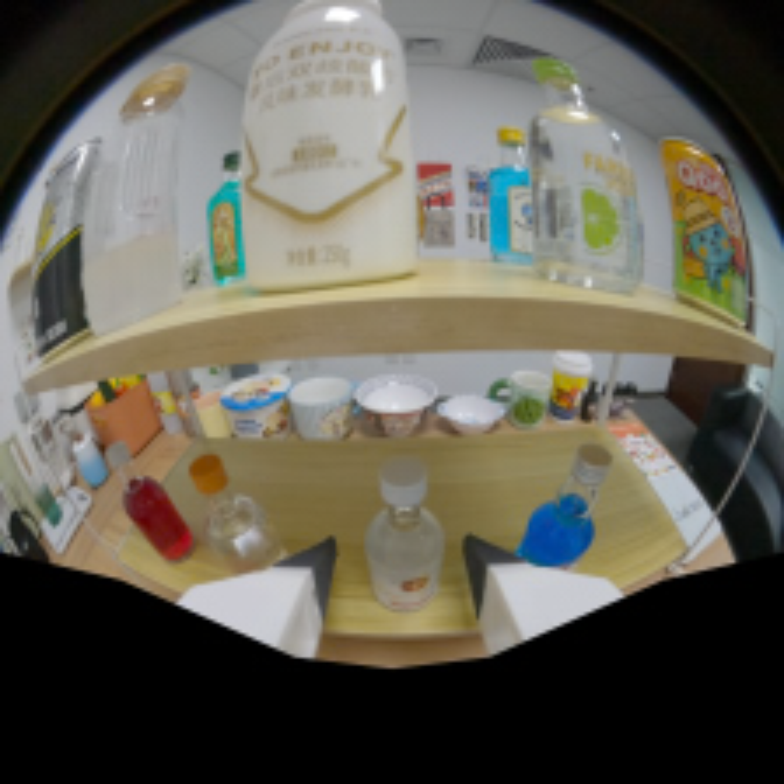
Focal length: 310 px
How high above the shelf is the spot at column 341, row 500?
approximately 0 mm
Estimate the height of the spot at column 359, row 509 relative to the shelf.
approximately 0 mm
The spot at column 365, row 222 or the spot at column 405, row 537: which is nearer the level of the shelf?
the spot at column 405, row 537
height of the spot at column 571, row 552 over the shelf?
approximately 49 mm
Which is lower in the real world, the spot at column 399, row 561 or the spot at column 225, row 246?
the spot at column 399, row 561
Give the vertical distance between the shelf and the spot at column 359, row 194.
approximately 192 mm
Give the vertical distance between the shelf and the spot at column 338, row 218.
approximately 186 mm
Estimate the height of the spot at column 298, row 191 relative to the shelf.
approximately 194 mm
